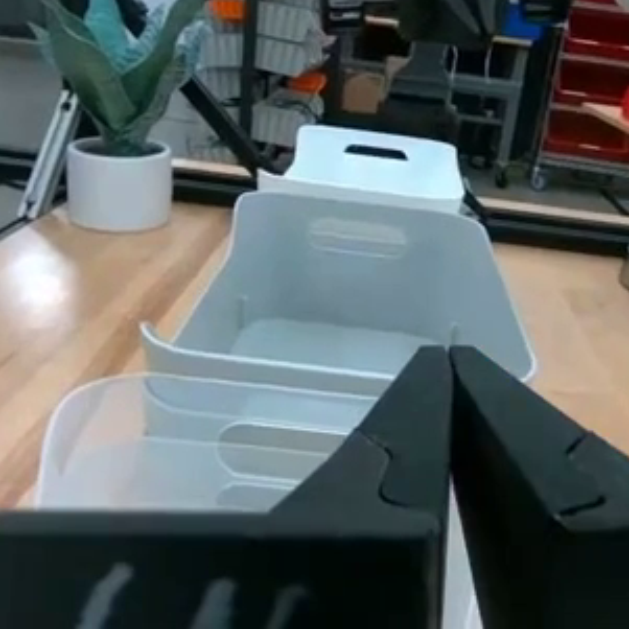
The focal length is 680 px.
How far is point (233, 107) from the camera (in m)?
2.56
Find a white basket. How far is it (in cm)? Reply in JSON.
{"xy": [356, 166], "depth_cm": 51.6}
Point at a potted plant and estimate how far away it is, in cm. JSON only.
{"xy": [122, 72], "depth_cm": 58.6}
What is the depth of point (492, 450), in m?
0.08
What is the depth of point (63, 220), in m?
0.65
